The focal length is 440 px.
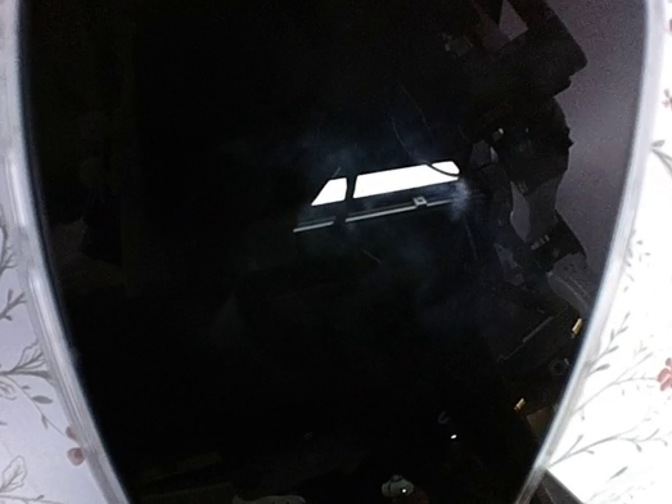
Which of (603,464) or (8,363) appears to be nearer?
(8,363)

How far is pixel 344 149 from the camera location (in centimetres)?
10.0

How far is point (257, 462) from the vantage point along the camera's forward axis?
91 mm

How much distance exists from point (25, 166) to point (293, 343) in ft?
0.27

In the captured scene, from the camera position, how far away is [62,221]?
91 millimetres

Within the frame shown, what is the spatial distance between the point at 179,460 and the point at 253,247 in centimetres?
5.1

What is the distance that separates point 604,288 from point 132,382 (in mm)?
136

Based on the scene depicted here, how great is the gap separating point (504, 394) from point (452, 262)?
0.04 m

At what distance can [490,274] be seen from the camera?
11.0cm

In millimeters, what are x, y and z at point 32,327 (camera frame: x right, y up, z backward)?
(-79, -19, -94)

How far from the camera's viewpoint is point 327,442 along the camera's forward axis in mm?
96

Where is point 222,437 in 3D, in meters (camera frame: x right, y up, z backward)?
(-0.026, -0.042, -0.090)

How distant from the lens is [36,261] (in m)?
0.09

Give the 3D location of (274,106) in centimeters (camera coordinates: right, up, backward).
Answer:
(-1.4, 3.4, -9.8)

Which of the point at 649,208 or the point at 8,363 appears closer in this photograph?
the point at 8,363

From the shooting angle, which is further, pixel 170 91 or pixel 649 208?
pixel 649 208

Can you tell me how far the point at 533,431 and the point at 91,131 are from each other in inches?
5.80

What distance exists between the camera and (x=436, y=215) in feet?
0.34

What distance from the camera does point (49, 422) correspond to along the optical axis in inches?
3.72

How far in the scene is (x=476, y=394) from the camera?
10.8 cm

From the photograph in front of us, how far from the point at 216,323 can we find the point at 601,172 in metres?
0.12
